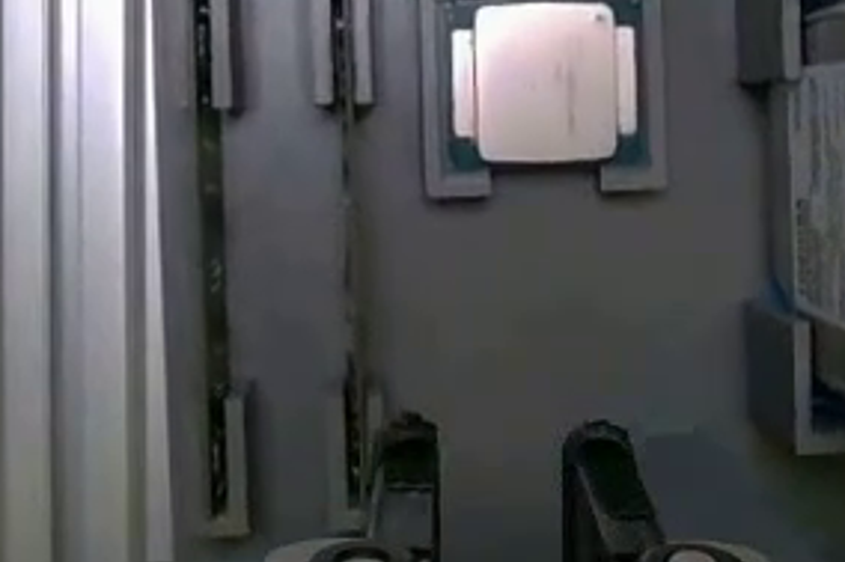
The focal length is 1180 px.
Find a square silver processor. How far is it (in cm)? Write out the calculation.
Position in the image: (543, 66)
Endpoints: (453, 84), (635, 84)
Span in pixels = 635 - 453 = 182 px
Physical span: about 4.8 cm
Distance = focal length * physical span / span in pixels = 1180 * 4.8 / 182 = 31.1 cm
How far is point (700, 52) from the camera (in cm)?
32.4
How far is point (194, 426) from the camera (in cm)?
31.9
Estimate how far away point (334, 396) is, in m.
0.31
